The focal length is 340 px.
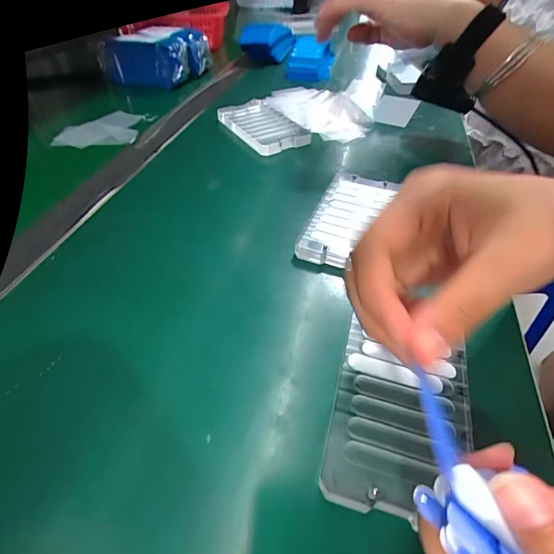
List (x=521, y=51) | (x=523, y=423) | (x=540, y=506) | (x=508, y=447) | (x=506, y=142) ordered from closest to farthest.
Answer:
1. (x=540, y=506)
2. (x=508, y=447)
3. (x=523, y=423)
4. (x=521, y=51)
5. (x=506, y=142)

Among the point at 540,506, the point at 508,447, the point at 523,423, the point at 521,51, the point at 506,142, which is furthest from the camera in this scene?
the point at 506,142

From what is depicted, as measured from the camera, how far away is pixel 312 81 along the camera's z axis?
0.562m

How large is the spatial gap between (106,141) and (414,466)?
0.449 m

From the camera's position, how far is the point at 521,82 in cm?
32.3

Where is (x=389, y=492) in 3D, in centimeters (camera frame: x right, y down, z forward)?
(5.0, 9.6, 15.0)

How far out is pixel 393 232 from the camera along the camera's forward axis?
13.5 cm

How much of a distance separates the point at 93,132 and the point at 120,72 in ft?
0.599

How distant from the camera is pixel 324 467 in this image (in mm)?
157

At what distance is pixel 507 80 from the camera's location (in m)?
0.320

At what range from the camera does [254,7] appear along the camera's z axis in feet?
3.251

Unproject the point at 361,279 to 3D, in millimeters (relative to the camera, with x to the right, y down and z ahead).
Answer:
(34, 1, 137)

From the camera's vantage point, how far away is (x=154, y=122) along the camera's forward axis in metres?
0.454

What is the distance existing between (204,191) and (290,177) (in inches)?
3.63

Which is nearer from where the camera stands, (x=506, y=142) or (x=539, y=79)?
(x=539, y=79)

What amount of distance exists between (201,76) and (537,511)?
671 mm

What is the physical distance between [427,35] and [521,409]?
17.20 inches

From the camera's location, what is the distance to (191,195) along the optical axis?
1.115 feet

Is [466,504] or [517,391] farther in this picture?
[517,391]

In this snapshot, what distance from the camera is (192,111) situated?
466 millimetres

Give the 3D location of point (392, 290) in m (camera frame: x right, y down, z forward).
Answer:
(0.045, 0.005, 0.131)

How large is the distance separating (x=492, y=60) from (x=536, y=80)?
46mm

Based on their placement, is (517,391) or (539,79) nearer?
(517,391)
